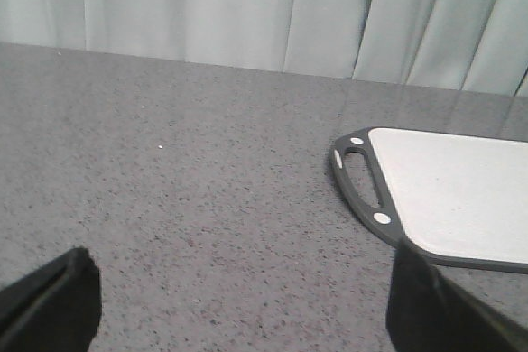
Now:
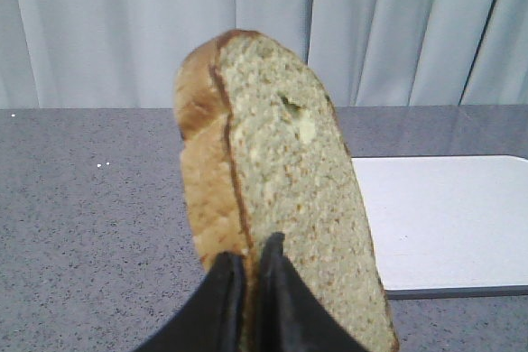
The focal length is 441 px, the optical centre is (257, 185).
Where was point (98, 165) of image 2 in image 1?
[143, 106]
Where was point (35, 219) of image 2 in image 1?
[77, 146]
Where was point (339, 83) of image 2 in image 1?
[393, 58]
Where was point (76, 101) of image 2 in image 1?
[123, 47]
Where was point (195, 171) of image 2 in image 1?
moved
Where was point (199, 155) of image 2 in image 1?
moved
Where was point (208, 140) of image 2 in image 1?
moved
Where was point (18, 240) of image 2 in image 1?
[59, 162]
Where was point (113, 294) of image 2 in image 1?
[152, 222]
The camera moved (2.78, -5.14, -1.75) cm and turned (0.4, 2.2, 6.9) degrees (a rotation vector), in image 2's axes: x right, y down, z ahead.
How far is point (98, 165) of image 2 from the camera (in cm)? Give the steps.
In image 1: (143, 106)
Lens distortion: small
Without the rotation = (143, 106) rotated by (-0.4, -2.2, -6.9) degrees = (116, 124)
Parallax in y = 124 - 165 = -41 px
Pixels from centre = 124 - 185 = -61 px
Depth = (focal length · move down - pixels from centre · move ahead) / parallax = (441 · (-5.14) - (-61) · (-1.75)) / (-41) = (-2266.74 - 106.75) / (-41) = -2373.49 / (-41) = 57.9 cm
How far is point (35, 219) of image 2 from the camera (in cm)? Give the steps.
In image 1: (77, 146)
Lens distortion: small
Without the rotation = (77, 146) rotated by (-0.4, -2.2, -6.9) degrees = (54, 172)
Parallax in y = 172 - 219 = -47 px
Pixels from centre = 172 - 185 = -13 px
Depth = (focal length · move down - pixels from centre · move ahead) / parallax = (441 · (-5.14) - (-13) · (-1.75)) / (-47) = (-2266.74 - 22.75) / (-47) = -2289.49 / (-47) = 48.7 cm
